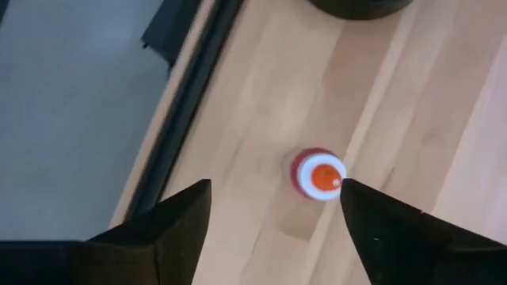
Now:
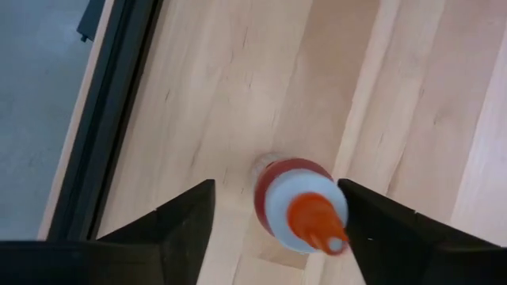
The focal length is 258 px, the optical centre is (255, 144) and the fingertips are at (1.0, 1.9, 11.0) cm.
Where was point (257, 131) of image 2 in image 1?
[286, 134]
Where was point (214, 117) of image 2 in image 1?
[255, 122]
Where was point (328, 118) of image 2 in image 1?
[340, 131]
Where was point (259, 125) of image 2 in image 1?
[288, 131]
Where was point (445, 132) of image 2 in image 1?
[430, 151]
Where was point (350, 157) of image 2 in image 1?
[354, 161]
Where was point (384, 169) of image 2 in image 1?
[381, 172]
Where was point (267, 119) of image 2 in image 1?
[293, 128]
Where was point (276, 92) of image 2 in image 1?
[301, 109]
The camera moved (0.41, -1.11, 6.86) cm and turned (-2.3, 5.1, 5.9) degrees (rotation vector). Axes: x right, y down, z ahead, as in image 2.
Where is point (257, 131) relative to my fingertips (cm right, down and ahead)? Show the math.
Match in image 1: (286, 134)
Lens distortion: small
Without the rotation = (286, 134) rotated by (2.3, -5.1, -5.9) degrees = (261, 122)
Disparity in y = 122 − 131 = -9 px, too small to triangulate
Depth ≈ 18.2 cm
Right of the camera = (x − centre x) × depth ÷ focal length = (257 − 255) × 18.2 ÷ 258 = 0.1 cm
Down from the camera = (y − centre y) × depth ÷ focal length = (131 − 144) × 18.2 ÷ 258 = -0.9 cm
Offset = (right, down, depth) − fingertips = (0.1, -0.9, 18.2) − (1.0, 1.9, 11.0) = (-0.9, -2.8, 7.2) cm
Between the fingers? no
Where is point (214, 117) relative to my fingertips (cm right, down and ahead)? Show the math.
Match in image 1: (255, 122)
Lens distortion: small
Without the rotation = (255, 122) rotated by (2.3, -5.1, -5.9) degrees = (229, 113)
Disparity in x = 229 − 214 = 15 px
Pixels from centre = 229 − 255 = -26 px
Depth = (focal length × move right − pixels from centre × move ahead) ÷ disparity = (258 × 0.41 − (-26) × 6.86) ÷ 15 = (105.78 − (-178.36)) ÷ 15 = 284.14 ÷ 15 = 18.9 cm
Right of the camera = (x − centre x) × depth ÷ focal length = (214 − 255) × 18.9 ÷ 258 = -3.0 cm
Down from the camera = (y − centre y) × depth ÷ focal length = (117 − 144) × 18.9 ÷ 258 = -2.0 cm
Offset = (right, down, depth) − fingertips = (-3.0, -2.0, 18.9) − (1.0, 1.9, 11.0) = (-4.0, -3.9, 7.9) cm
Between the fingers? no
